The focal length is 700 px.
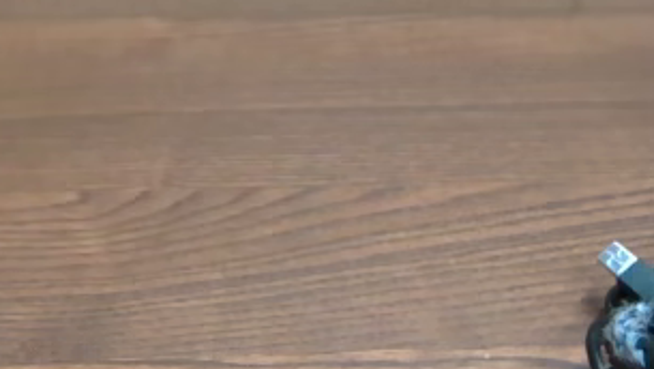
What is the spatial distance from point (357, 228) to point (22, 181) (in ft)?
0.642

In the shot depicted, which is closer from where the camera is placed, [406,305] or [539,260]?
[406,305]

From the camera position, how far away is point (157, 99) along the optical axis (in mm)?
479

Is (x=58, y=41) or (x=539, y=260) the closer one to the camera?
(x=539, y=260)

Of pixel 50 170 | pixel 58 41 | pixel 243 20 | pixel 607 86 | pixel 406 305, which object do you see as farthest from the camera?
pixel 243 20

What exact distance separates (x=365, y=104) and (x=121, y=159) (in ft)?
0.564

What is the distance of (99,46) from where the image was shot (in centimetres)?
54.6

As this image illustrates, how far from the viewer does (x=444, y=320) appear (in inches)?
12.96

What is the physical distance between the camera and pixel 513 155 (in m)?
0.442

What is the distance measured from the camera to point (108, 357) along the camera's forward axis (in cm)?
30.1

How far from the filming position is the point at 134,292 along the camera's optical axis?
1.093 feet

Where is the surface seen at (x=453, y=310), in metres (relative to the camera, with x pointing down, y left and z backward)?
(0.057, -0.058, -0.336)

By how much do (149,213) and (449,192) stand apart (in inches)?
6.69

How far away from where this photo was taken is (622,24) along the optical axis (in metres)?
0.617

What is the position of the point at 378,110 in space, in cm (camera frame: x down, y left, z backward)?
(-5.1, -3.5, -47.9)

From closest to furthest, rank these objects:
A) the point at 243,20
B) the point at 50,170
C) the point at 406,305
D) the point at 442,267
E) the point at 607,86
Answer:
the point at 406,305, the point at 442,267, the point at 50,170, the point at 607,86, the point at 243,20

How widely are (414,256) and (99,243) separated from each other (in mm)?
162

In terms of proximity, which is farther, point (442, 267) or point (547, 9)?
point (547, 9)

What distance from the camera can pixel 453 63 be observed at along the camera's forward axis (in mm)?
542

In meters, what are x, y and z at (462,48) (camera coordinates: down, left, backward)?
(-0.111, -0.109, -0.565)

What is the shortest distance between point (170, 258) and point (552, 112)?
0.925 feet

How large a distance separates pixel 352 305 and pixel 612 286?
12.7 cm

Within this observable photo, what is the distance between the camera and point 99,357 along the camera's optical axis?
30.1cm
